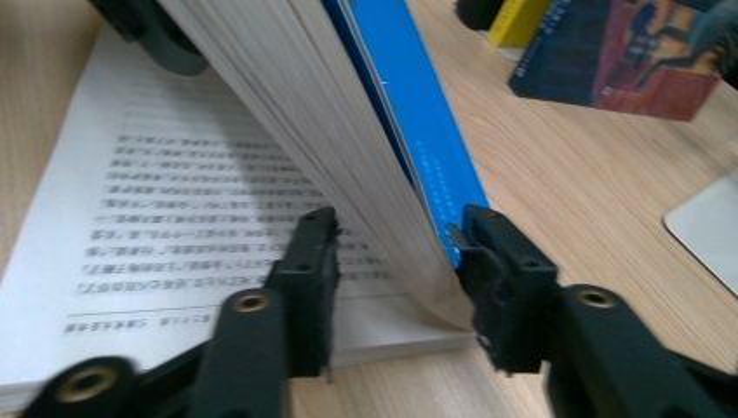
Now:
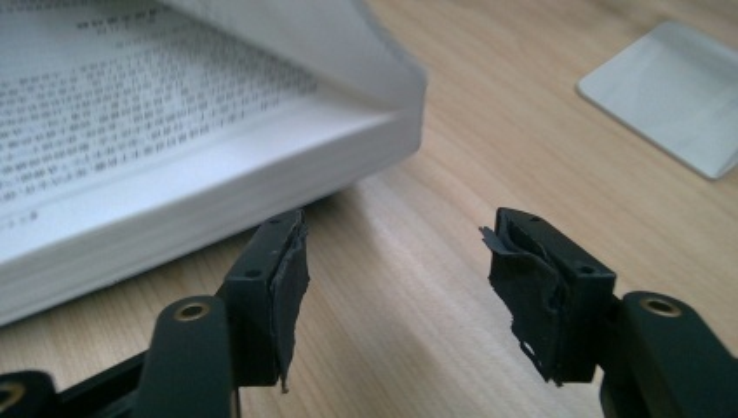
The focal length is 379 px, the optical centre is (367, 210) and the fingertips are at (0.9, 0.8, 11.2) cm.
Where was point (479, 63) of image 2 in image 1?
[576, 178]
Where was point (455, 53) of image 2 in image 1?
[554, 163]
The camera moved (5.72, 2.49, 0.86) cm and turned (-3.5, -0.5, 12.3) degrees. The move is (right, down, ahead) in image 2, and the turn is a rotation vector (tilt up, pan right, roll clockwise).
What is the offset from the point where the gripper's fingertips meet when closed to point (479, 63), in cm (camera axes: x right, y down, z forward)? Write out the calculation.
Match in image 1: (576, 178)
Lens distortion: small
With the camera's turn undone = (576, 178) rotated by (3.5, 0.5, -12.3) degrees = (568, 110)
Shift in x = 568 - 479 = 89 px
Pixels from centre = 568 - 367 = 201 px
Depth = (focal length * move right - pixels from centre * move ahead) / shift = (379 * 5.72 - 201 * 0.86) / 89 = (2167.88 - 172.86) / 89 = 1995.02 / 89 = 22.4 cm
Right of the camera = (x - centre x) * depth / focal length = (479 - 367) * 22.4 / 379 = 6.6 cm
Down from the camera = (y - centre y) * depth / focal length = (63 - 210) * 22.4 / 379 = -8.7 cm
From the fingertips = (right, down, depth) - fingertips = (6.6, -8.7, 22.4) - (0.9, 0.8, 11.2) = (5.7, -9.5, 11.2) cm
Between the fingers? no
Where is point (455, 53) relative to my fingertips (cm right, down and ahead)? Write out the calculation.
Match in image 1: (554, 163)
Lens distortion: small
With the camera's turn undone = (554, 163) rotated by (3.5, 0.5, -12.3) degrees = (543, 99)
Shift in x = 543 - 455 = 88 px
Pixels from centre = 543 - 367 = 176 px
Depth = (focal length * move right - pixels from centre * move ahead) / shift = (379 * 5.72 - 176 * 0.86) / 88 = (2167.88 - 151.36) / 88 = 2016.52 / 88 = 22.9 cm
Right of the camera = (x - centre x) * depth / focal length = (455 - 367) * 22.9 / 379 = 5.3 cm
Down from the camera = (y - centre y) * depth / focal length = (53 - 210) * 22.9 / 379 = -9.5 cm
From the fingertips = (right, down, depth) - fingertips = (5.3, -9.5, 22.9) - (0.9, 0.8, 11.2) = (4.4, -10.3, 11.7) cm
Between the fingers? no
